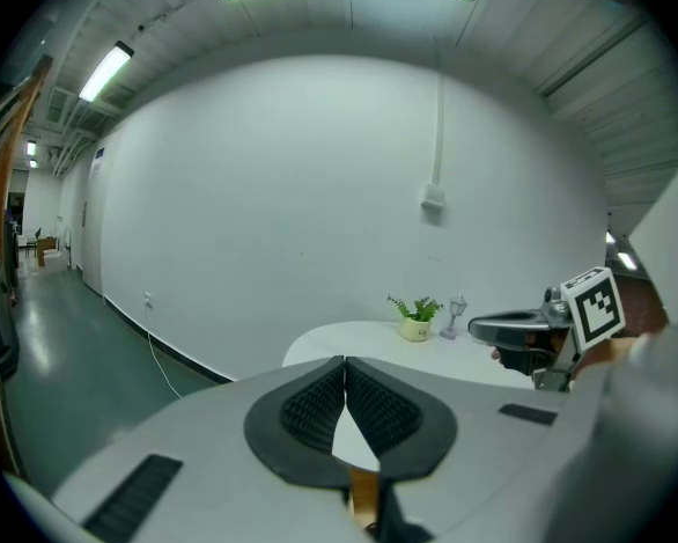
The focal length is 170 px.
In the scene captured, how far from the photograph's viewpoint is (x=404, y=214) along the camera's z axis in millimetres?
727

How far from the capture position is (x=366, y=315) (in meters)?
0.80

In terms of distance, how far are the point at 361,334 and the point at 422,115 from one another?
107.4 cm

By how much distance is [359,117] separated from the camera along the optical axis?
0.69m

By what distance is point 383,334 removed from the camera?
642mm

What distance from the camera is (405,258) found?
2.457 feet

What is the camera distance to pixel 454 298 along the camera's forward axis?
0.67 metres

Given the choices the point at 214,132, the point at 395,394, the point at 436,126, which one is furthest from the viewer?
the point at 214,132

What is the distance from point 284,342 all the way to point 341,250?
1.847ft

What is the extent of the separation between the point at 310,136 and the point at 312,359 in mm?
945

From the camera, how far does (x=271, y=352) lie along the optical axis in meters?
0.89

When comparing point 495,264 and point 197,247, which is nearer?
point 495,264

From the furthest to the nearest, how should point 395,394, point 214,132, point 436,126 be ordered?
point 214,132
point 436,126
point 395,394

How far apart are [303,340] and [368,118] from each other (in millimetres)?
1006

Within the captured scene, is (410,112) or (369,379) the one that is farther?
(410,112)

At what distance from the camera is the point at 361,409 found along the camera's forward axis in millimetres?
87

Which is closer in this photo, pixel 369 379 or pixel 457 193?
pixel 369 379

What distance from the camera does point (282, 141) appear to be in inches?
29.23

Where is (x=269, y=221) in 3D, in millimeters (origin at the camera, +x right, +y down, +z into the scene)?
(-340, -241, 800)

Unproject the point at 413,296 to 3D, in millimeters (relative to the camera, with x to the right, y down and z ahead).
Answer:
(344, 118, 762)

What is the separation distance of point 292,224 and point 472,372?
919 millimetres

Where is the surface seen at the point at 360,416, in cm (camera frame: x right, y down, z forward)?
(1.2, 8.8, 8.8)

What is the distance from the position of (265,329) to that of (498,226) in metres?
1.32
